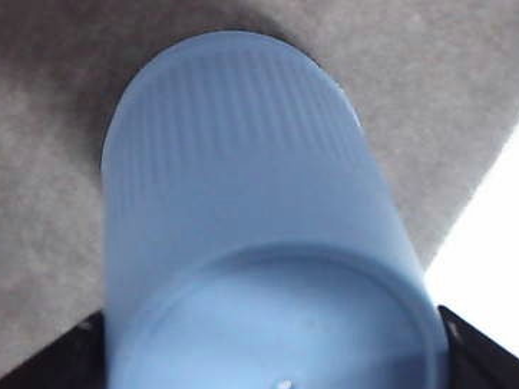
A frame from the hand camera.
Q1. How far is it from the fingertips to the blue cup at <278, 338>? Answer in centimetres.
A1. 2.0

